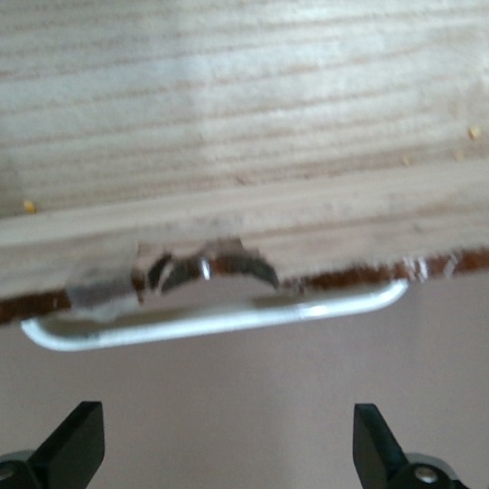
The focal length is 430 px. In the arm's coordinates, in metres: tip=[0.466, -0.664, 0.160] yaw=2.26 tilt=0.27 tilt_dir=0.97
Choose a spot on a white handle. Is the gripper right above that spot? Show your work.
White handle: at (218, 320)
Where the gripper would land: (224, 312)
Error right in the image ≈ -0.004 m
Error up in the image ≈ -0.005 m
Image right, in the arm's axes = (cos(yaw), sin(yaw)) = (cos(2.26), sin(2.26)) = (-0.636, 0.772)
Image up, in the arm's axes = (-sin(yaw), cos(yaw)) = (-0.772, -0.636)
Move = error right × image right + error up × image up = -0.004 × (-0.636, 0.772) + (-0.005) × (-0.772, -0.636) = (0.006, 0.000) m
Target = tip + move = (0.466, -0.664) + (0.006, 0.000) = (0.472, -0.664) m
Distance to move = √(0.006² + 0.000²) = 0.006 m
Lined up (within 0.02 m)? 0.006 < 0.02, so yes
